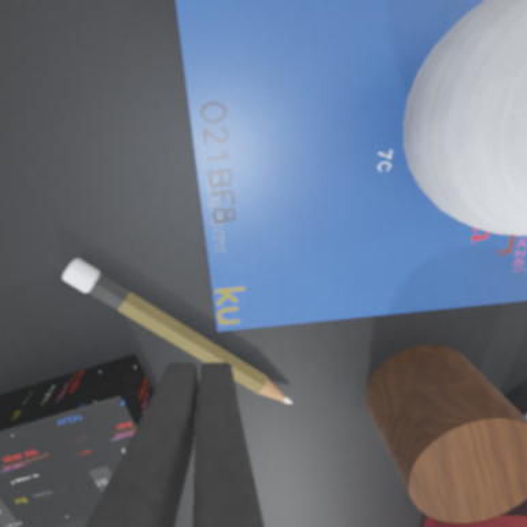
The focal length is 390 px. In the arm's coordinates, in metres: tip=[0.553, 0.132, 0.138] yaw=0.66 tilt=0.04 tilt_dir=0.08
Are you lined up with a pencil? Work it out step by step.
Pencil: at (166, 325)
Where the gripper would land: (208, 280)
Offset right in the picture: about -0.018 m
Offset up in the picture: about -0.017 m
Picture right, in the arm's axes = (cos(yaw), sin(yaw)) = (cos(0.66), sin(0.66)) = (0.790, 0.613)
Picture up, in the arm's axes = (-sin(yaw), cos(yaw)) = (-0.613, 0.790)
Move = offset right * picture right + offset up * picture up = -0.018 * (0.790, 0.613) + (-0.017) * (-0.613, 0.790) = (-0.004, -0.024) m
Goal = tip + move = (0.553, 0.132) + (-0.004, -0.024) = (0.549, 0.108) m
Length of the move = sqrt((-0.004)^2 + (-0.024)^2) = 0.024 m
Lined up (within 0.02 m)? 0.024 >= 0.02, so no
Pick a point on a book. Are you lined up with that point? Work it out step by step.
Book: at (336, 169)
Where the gripper would land: (208, 280)
Offset right in the picture: about 0.051 m
Offset up in the picture: about 0.051 m
Picture right, in the arm's axes = (cos(yaw), sin(yaw)) = (cos(0.66), sin(0.66)) = (0.790, 0.613)
Picture up, in the arm's axes = (-sin(yaw), cos(yaw)) = (-0.613, 0.790)
Move = offset right * picture right + offset up * picture up = 0.051 * (0.790, 0.613) + 0.051 * (-0.613, 0.790) = (0.009, 0.072) m
Goal = tip + move = (0.553, 0.132) + (0.009, 0.072) = (0.562, 0.204) m
Length of the move = sqrt(0.009^2 + 0.072^2) = 0.073 m
Lined up (within 0.02 m)? 0.073 >= 0.02, so no
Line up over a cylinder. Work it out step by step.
Cylinder: at (454, 435)
Where the gripper would land: (208, 280)
Offset right in the picture: about 0.095 m
Offset up in the picture: about -0.044 m
Picture right, in the arm's axes = (cos(yaw), sin(yaw)) = (cos(0.66), sin(0.66)) = (0.790, 0.613)
Picture up, in the arm's axes = (-sin(yaw), cos(yaw)) = (-0.613, 0.790)
Move = offset right * picture right + offset up * picture up = 0.095 * (0.790, 0.613) + (-0.044) * (-0.613, 0.790) = (0.102, 0.023) m
Goal = tip + move = (0.553, 0.132) + (0.102, 0.023) = (0.655, 0.155) m
Length of the move = sqrt(0.102^2 + 0.023^2) = 0.105 m
Lined up already (within 0.02 m)? 0.105 >= 0.02, so no
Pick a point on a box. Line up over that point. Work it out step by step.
Box: at (48, 443)
Where the gripper would land: (208, 280)
Offset right in the picture: about -0.067 m
Offset up in the picture: about -0.060 m
Picture right, in the arm's axes = (cos(yaw), sin(yaw)) = (cos(0.66), sin(0.66)) = (0.790, 0.613)
Picture up, in the arm's axes = (-sin(yaw), cos(yaw)) = (-0.613, 0.790)
Move = offset right * picture right + offset up * picture up = -0.067 * (0.790, 0.613) + (-0.060) * (-0.613, 0.790) = (-0.016, -0.088) m
Goal = tip + move = (0.553, 0.132) + (-0.016, -0.088) = (0.537, 0.044) m
Length of the move = sqrt((-0.016)^2 + (-0.088)^2) = 0.089 m
Lined up already (within 0.02 m)? 0.089 >= 0.02, so no
